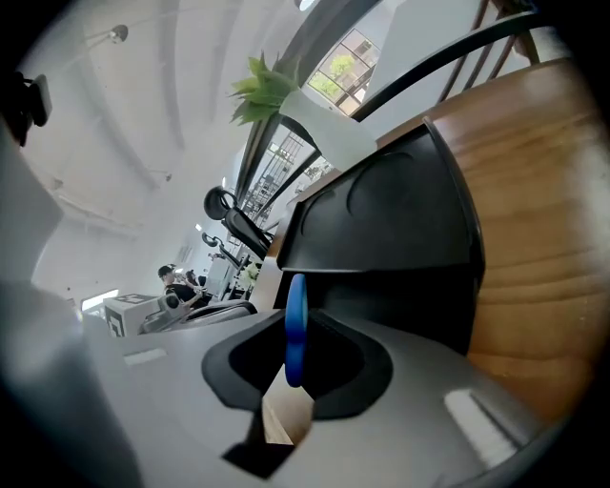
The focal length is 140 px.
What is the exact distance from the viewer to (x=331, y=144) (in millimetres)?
241

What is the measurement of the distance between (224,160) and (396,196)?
592.6cm

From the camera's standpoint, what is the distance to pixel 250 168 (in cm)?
63.2

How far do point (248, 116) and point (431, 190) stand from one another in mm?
312

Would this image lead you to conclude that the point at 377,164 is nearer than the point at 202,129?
Yes

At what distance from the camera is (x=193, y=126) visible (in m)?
2.984

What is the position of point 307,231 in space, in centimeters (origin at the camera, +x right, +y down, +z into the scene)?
(1.0, -1.5, 22.9)

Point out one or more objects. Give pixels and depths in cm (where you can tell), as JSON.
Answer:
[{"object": "scissors", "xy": [297, 334]}, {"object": "container", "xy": [381, 229], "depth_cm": 11.4}, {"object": "green plant", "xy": [263, 90]}, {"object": "pot", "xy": [328, 129], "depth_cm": 22.1}]

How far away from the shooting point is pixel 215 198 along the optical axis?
0.774m

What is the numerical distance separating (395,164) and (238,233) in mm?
702

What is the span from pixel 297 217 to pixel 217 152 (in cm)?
570.6

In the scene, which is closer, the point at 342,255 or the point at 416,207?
the point at 416,207

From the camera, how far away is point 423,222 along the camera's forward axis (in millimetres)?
84

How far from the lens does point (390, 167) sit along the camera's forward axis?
0.410 feet

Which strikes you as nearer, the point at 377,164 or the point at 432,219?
the point at 432,219

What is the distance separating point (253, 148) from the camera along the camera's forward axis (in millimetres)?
502

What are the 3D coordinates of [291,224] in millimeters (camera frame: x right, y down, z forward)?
(-18, -30, 267)

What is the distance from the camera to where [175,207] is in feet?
12.616
